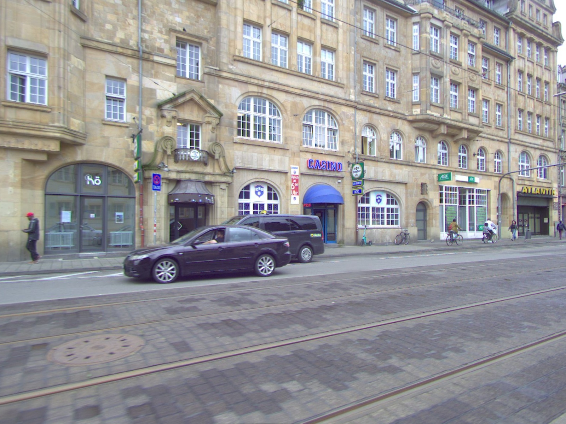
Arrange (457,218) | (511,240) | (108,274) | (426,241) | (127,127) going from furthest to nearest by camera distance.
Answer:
(457,218)
(511,240)
(426,241)
(127,127)
(108,274)

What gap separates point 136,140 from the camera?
44.7 ft

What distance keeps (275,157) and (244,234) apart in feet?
28.7

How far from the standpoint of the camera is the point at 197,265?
344 inches

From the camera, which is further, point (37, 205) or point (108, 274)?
point (37, 205)

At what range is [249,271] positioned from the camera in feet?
32.5

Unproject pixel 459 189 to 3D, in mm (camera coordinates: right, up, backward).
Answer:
(14332, 1715, -29182)

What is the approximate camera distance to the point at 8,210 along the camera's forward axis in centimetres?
1206

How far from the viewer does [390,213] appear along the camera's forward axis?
80.4 feet

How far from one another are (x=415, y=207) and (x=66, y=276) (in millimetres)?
22778

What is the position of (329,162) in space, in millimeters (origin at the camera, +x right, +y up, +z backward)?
(2701, 2830, -20684)

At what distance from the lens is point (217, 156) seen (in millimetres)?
16537

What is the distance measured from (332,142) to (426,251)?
27.0ft

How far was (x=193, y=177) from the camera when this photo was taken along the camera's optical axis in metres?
15.5

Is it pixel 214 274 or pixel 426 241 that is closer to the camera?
pixel 214 274

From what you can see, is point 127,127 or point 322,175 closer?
point 127,127

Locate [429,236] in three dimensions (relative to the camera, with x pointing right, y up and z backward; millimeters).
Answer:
(10669, -1731, -25961)

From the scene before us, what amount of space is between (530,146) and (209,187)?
32749 millimetres

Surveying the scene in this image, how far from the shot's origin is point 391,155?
24.0 m

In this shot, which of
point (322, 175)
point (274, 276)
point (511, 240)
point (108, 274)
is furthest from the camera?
point (511, 240)

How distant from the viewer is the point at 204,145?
16.5 metres

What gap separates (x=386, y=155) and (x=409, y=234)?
18.3ft

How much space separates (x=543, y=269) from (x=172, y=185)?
1360 centimetres
